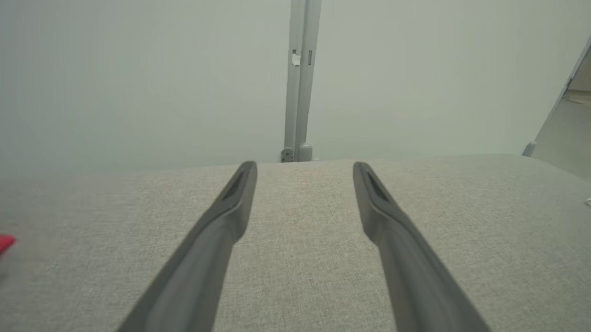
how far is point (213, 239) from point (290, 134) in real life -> approx. 625 millimetres
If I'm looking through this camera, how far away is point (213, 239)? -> approx. 70 millimetres
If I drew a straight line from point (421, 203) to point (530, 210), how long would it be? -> approx. 155 millimetres
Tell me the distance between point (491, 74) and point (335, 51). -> approx. 535 millimetres
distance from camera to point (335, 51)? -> approx. 600 millimetres
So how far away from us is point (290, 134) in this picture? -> approx. 686 millimetres
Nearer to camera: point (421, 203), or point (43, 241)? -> point (43, 241)
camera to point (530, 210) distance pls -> approx. 310 millimetres
